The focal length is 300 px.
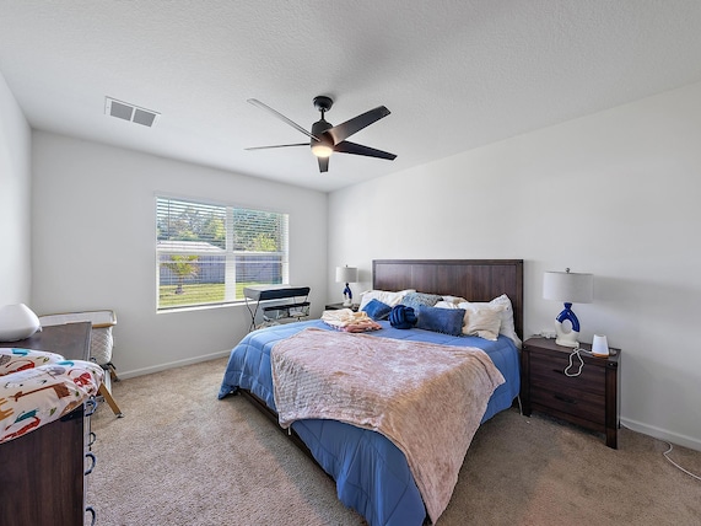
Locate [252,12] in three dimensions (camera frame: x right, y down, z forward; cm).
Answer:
(-50, -128, 152)

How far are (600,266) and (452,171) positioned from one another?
1735 millimetres

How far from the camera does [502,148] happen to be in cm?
310

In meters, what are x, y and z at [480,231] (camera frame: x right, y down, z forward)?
(1.42, -0.34, 3.27)

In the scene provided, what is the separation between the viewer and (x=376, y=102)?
2.33 m

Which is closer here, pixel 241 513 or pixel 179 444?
pixel 241 513

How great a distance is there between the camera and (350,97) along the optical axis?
89.3 inches

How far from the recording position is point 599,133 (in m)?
2.53

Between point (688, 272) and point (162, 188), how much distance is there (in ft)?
16.3

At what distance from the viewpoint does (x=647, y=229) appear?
7.60 ft

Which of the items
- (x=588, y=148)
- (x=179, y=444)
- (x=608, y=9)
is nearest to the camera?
(x=608, y=9)

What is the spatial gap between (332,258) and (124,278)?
9.61 feet

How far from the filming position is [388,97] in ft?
7.46

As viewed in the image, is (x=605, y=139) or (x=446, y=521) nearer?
(x=446, y=521)

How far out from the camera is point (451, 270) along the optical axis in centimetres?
348

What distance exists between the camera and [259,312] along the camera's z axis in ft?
14.5

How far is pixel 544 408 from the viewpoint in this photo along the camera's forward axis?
2.46 m

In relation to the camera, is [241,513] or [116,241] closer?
[241,513]

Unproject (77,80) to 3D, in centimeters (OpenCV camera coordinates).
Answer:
(-191, -128, 208)

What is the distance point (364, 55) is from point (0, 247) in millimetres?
2813

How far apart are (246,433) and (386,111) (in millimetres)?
2524

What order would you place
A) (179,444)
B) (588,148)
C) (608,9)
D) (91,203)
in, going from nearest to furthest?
(608,9)
(179,444)
(588,148)
(91,203)

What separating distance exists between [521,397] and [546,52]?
2.58m
